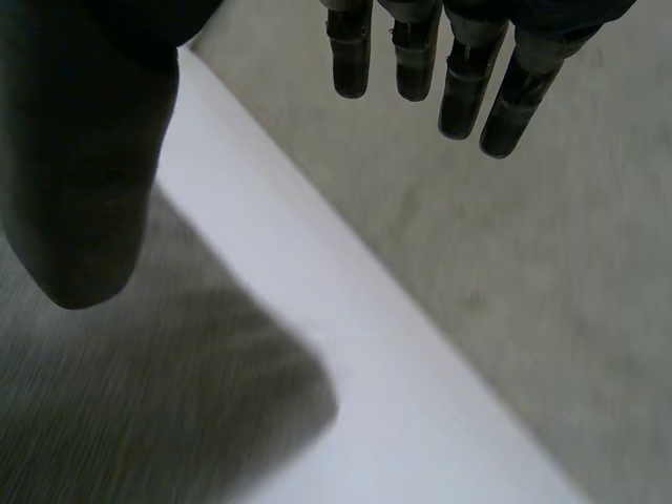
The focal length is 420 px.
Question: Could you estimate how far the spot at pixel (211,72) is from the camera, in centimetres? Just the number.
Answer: 64.8

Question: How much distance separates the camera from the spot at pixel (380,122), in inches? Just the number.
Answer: 27.3

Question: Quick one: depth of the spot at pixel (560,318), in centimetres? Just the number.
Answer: 59.3

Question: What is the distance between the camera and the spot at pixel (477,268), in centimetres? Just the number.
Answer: 64.2

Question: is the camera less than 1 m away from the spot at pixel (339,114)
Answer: Yes.

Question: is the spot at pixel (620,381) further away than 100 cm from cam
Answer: No.

